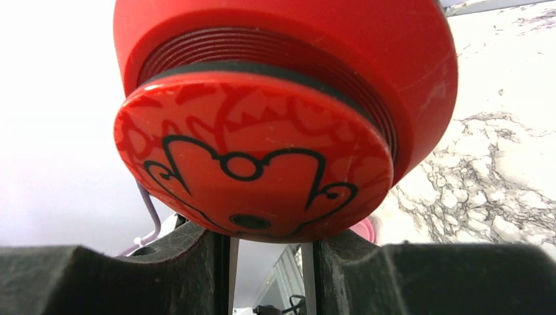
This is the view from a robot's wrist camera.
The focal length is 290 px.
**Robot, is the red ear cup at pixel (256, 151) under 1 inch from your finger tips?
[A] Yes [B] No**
[B] No

